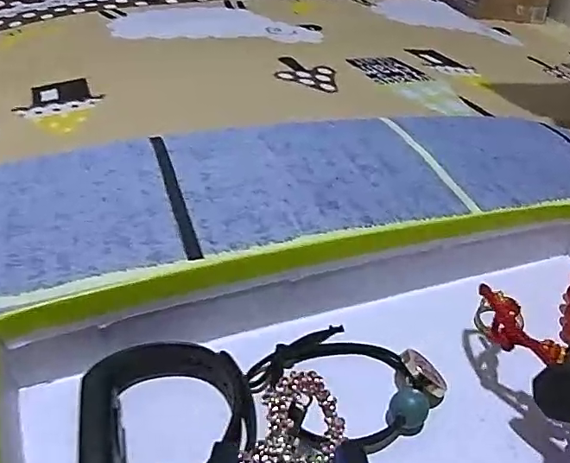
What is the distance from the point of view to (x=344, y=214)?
0.263m

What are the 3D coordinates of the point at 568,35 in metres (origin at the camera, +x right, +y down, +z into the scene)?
(0.693, -0.515, 1.130)

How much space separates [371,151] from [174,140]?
118 mm

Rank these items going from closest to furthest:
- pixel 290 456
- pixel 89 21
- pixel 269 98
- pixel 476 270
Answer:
1. pixel 290 456
2. pixel 476 270
3. pixel 269 98
4. pixel 89 21

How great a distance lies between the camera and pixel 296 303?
197mm

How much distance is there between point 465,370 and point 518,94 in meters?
0.612

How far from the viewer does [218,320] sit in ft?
0.607

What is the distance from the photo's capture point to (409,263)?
21.3 cm

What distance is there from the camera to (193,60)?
2.209 ft

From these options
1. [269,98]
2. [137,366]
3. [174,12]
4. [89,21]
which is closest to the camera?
[137,366]

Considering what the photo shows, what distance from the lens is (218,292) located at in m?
0.181

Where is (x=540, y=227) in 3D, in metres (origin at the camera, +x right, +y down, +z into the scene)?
(0.124, -0.005, 0.239)

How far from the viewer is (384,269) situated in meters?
0.209

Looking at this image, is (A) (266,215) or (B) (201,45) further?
(B) (201,45)

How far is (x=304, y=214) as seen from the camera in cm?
26.0

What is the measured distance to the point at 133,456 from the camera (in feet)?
0.487

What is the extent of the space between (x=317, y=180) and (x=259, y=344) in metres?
0.120

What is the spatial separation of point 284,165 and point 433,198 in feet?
0.276

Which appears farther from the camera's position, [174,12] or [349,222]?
[174,12]

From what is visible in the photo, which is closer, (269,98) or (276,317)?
(276,317)

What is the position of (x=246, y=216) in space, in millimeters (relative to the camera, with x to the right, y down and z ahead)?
(-18, -7, 256)

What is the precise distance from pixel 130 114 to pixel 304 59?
0.916ft

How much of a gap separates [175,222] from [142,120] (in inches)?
11.55
